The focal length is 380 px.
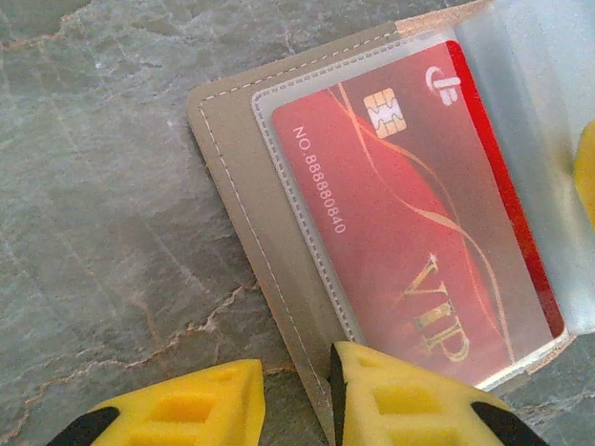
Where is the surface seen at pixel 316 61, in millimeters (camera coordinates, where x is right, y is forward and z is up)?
(5, 93, 40)

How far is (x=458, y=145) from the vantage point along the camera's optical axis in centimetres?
9.7

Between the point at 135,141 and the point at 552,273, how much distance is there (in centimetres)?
11.5

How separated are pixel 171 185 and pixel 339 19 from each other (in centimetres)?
6.3

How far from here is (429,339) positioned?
0.316 feet

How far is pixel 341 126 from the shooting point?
91 millimetres

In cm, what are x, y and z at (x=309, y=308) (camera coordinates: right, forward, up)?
(0.3, 9.3, -2.1)

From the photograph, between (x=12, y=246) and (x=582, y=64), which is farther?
(x=582, y=64)

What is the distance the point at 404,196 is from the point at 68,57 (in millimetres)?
86

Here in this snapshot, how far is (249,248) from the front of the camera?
3.63 inches

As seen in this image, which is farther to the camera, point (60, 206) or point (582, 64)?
point (582, 64)

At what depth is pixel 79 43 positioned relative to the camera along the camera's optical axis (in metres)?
0.085

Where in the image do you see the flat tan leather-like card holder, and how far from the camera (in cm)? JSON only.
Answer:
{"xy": [238, 175], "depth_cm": 9.2}

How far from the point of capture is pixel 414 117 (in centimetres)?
9.5

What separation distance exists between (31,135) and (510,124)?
0.118m

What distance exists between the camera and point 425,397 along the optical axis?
2.72 inches

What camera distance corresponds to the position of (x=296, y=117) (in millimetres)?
89
